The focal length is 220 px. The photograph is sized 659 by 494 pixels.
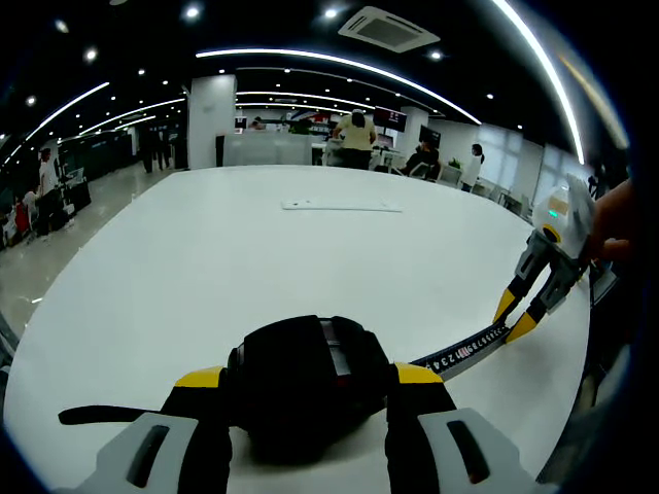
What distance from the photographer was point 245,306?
0.669 ft

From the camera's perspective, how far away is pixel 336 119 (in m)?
5.484

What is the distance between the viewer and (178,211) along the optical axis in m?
0.389

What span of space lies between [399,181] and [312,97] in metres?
6.410

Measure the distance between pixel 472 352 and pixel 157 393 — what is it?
281 millimetres

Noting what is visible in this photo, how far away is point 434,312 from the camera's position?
0.218 metres

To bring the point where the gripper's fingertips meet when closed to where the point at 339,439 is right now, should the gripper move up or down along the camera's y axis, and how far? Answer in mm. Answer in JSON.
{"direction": "down", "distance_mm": 61}

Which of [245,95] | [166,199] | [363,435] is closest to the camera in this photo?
[363,435]

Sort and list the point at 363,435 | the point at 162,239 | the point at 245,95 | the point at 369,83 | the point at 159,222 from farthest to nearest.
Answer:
the point at 245,95, the point at 369,83, the point at 159,222, the point at 162,239, the point at 363,435

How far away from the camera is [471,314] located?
21.6 cm

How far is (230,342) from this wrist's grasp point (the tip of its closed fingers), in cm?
9.6

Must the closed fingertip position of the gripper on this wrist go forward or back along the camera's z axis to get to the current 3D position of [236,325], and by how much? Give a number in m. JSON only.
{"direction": "forward", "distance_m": 0.067}

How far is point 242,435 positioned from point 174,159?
5.887 m

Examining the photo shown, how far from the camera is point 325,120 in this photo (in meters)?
5.468

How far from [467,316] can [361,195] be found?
436 mm

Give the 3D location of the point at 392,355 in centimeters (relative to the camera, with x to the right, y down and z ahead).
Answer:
(6.5, 8.3, 17.1)

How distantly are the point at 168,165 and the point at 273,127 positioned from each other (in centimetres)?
302.7

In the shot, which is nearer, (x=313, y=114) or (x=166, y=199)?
(x=166, y=199)

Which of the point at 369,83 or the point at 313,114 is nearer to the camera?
the point at 369,83

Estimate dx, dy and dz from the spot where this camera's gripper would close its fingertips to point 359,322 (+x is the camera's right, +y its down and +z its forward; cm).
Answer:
(3.6, 0.1, 8.6)

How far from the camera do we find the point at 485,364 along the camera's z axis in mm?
155

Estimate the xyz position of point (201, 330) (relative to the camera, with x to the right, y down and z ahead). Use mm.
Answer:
(-107, 64, 171)

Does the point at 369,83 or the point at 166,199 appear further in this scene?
the point at 369,83

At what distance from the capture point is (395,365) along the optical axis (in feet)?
0.316

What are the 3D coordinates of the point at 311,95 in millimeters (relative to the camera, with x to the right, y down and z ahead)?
(-231, -4956, 5156)

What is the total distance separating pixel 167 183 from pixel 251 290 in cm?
66.0

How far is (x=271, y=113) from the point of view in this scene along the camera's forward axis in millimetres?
5315
